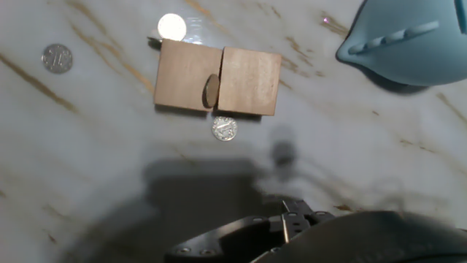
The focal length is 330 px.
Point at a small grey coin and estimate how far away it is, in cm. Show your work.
Location: (57, 57)
Edge pixels: (57, 44), (57, 73)
Size in pixels = 73 - 44 = 29 px
True size ≈ 2.5 cm
Depth = focal length × true size / size in pixels = 330 × 2.5 / 29 = 28.4 cm
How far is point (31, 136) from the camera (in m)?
0.28
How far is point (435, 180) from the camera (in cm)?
35.3
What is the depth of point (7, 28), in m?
0.28
